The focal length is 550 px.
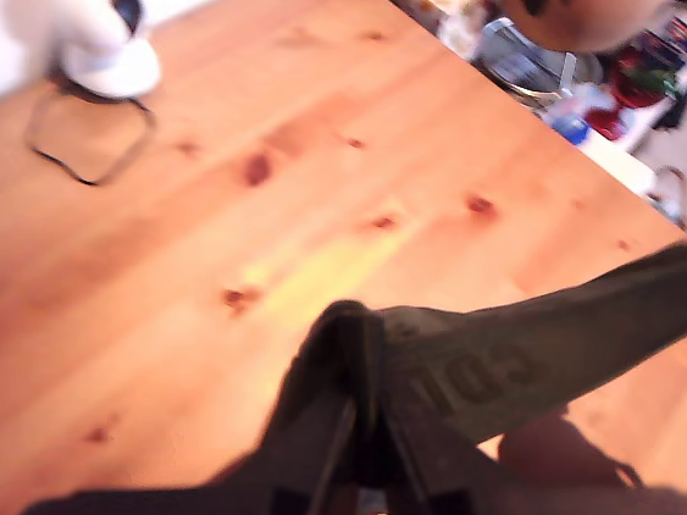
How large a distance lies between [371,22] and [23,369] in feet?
1.79

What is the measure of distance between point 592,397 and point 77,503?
51.8cm

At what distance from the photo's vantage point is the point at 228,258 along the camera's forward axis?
0.51 metres

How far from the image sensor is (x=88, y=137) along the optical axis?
0.56 metres

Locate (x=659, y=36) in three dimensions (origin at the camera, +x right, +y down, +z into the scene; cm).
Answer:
(61.9, -43.5, 107.9)

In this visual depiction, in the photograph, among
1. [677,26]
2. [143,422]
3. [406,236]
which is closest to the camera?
[143,422]

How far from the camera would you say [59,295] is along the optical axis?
47.4cm

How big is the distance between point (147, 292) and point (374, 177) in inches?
9.97

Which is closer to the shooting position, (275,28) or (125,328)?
(125,328)

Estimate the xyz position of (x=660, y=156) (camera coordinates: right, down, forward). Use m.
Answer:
(1.099, -0.350, 1.904)

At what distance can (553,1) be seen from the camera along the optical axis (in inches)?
30.46

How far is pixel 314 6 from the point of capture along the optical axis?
69.9cm

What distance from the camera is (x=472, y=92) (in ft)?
2.19

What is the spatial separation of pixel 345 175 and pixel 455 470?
1.681ft

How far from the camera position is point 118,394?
0.44 m

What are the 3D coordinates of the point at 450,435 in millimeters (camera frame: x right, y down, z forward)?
(18, 30, 93)

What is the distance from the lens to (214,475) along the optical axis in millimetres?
422

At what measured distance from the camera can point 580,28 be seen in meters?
0.78

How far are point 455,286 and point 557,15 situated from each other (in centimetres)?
48.7

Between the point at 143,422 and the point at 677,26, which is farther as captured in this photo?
the point at 677,26

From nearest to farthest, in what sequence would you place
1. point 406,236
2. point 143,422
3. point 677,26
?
point 143,422, point 406,236, point 677,26

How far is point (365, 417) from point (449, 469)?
2.7 centimetres

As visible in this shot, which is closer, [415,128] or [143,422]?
[143,422]
